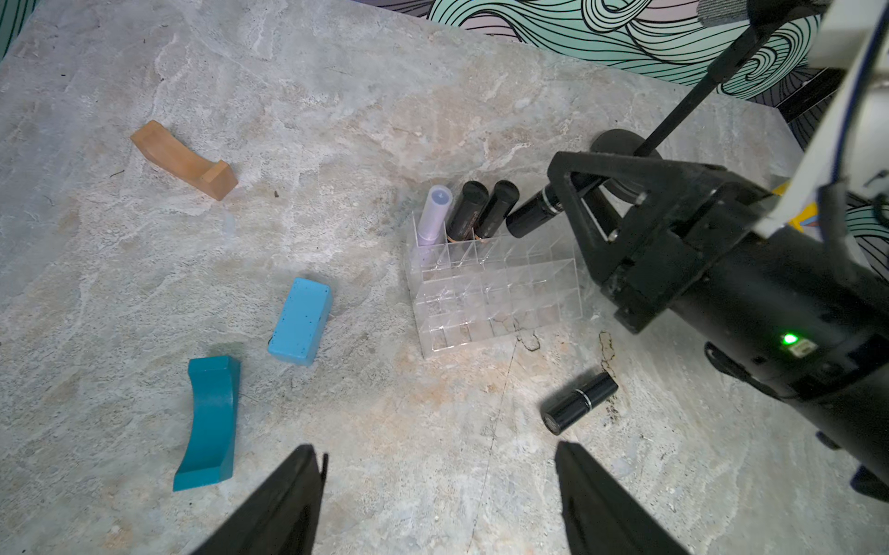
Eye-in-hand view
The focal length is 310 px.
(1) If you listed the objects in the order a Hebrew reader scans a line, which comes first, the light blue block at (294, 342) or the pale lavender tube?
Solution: the pale lavender tube
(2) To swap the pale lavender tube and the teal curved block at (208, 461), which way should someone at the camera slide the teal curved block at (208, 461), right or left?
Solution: right
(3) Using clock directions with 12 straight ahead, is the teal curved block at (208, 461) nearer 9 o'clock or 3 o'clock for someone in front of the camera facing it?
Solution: 3 o'clock
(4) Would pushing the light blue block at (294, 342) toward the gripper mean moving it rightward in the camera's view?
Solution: yes
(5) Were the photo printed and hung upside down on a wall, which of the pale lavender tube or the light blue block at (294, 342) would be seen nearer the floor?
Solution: the pale lavender tube
